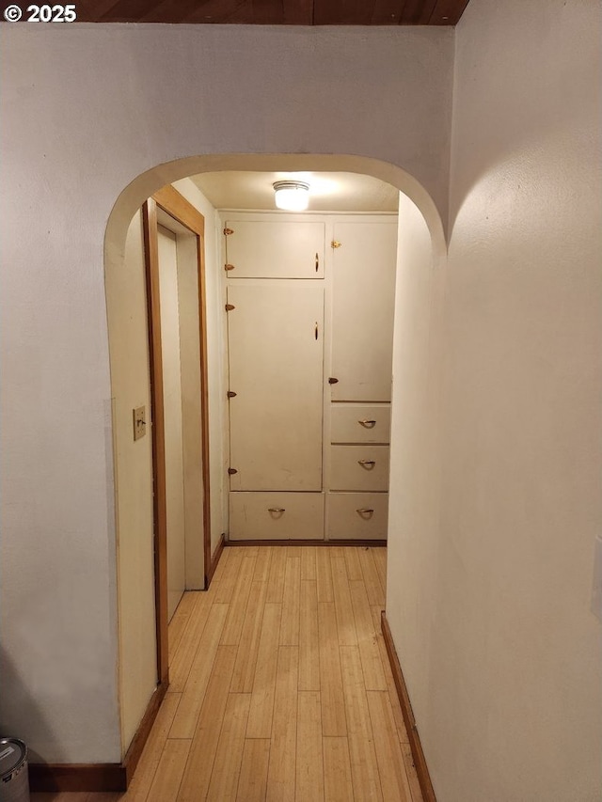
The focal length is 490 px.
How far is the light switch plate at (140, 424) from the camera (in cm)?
170.1
